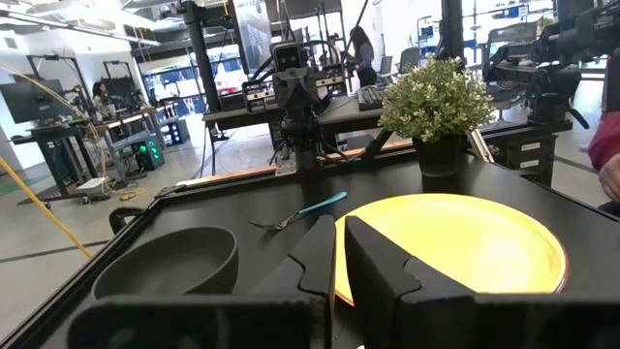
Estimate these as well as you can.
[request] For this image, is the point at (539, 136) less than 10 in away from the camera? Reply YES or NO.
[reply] NO.
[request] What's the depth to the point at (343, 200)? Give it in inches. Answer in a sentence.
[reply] I'd estimate 23.4 in.
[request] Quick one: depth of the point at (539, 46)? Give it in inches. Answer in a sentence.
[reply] It's roughly 28.2 in from the lens.
